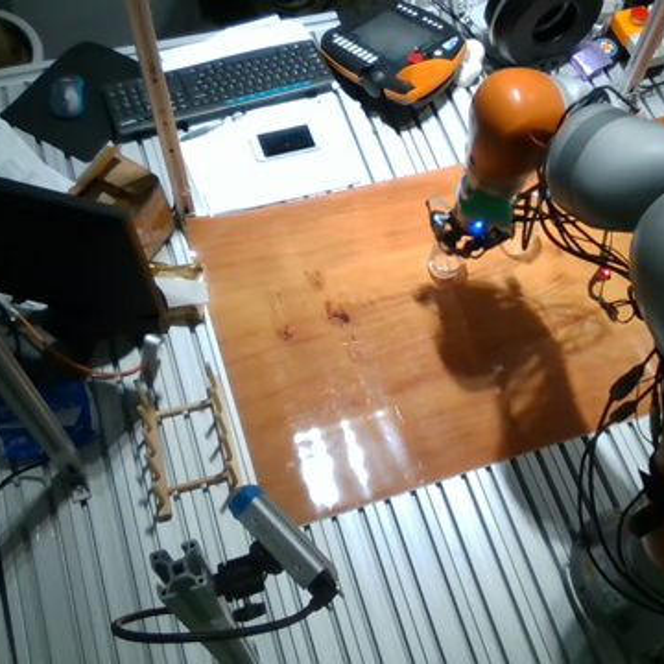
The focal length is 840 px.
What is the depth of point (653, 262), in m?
0.780
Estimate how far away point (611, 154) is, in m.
0.906
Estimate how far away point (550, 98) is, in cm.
106.5
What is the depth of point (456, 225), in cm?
136.8
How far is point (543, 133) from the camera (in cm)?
106.7
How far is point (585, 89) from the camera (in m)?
1.104
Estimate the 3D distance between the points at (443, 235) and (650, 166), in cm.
54.7
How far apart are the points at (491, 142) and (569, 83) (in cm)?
13.6
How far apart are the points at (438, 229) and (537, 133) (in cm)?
35.0
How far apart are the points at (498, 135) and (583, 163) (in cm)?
17.8
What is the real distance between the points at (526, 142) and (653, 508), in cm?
47.6
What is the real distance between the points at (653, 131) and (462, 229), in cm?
49.5
